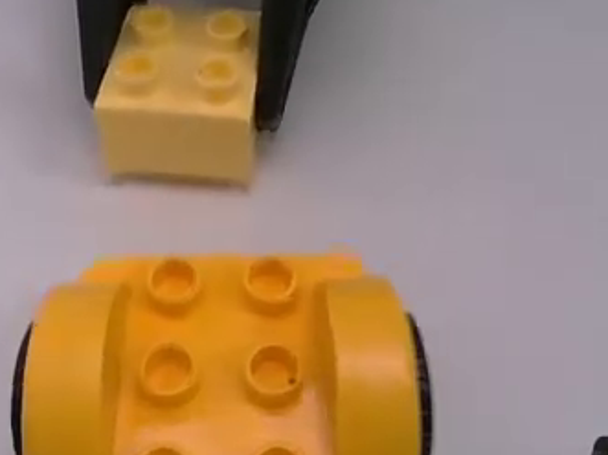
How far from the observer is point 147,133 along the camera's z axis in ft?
0.484

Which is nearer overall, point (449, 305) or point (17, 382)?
point (17, 382)

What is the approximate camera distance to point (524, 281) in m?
0.151

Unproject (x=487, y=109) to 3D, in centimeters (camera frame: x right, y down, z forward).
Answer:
(4.5, -2.9, 18.2)

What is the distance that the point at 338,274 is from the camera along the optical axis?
0.123 meters

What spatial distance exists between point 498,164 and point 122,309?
98mm

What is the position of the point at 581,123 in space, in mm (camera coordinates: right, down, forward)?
(66, -25, 180)

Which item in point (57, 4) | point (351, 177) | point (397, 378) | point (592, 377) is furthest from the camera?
point (57, 4)

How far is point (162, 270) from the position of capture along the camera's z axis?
12.0 cm

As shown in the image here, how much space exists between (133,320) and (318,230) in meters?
0.053

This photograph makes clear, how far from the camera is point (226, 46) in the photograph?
0.508 ft

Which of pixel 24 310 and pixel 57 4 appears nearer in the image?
pixel 24 310

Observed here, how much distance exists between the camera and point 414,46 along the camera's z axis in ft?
0.641

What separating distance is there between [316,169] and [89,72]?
56 millimetres

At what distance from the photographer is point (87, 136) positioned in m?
0.169

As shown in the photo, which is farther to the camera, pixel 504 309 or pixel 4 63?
pixel 4 63

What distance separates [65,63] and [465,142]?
10.5 cm

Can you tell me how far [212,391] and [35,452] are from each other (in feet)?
0.088

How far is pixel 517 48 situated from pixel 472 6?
0.066 ft

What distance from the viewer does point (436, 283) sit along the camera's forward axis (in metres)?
0.150

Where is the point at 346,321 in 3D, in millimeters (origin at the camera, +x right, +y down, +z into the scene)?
(6, 14, 106)

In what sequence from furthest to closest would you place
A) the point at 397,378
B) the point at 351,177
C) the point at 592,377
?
the point at 351,177 > the point at 592,377 > the point at 397,378

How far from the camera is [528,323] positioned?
145 mm
